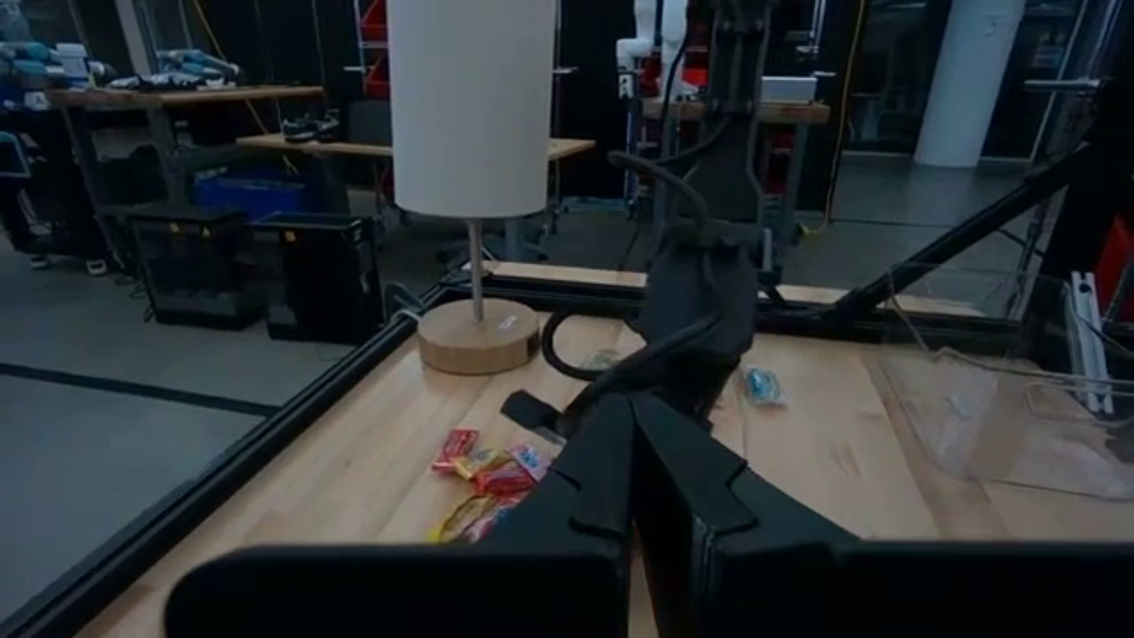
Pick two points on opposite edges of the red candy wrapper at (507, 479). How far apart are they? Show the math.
Physical span ~ 4.3 cm
Opposite edges: (475, 489), (528, 474)
Apparent span = sqrt((528 - 475)**2 + (489 - 474)**2) = 55 px
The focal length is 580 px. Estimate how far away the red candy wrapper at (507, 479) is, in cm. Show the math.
Distance from the camera = focal length * physical span / apparent span = 580 * 4.3 / 55 = 45.3 cm
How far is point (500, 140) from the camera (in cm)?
53.0
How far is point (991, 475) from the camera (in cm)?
45.9
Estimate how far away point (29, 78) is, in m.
2.948
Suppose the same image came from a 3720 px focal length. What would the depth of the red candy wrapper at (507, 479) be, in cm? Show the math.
Distance from the camera = focal length * physical span / apparent span = 3720 * 4.3 / 55 = 290.8 cm
